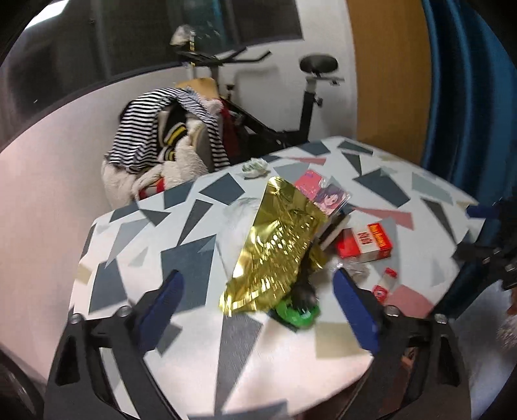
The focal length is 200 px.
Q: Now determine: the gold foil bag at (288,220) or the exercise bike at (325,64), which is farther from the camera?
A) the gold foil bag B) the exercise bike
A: B
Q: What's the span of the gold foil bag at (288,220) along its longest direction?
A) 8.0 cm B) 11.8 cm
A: B
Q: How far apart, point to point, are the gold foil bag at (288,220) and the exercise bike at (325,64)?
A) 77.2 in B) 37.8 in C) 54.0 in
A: B
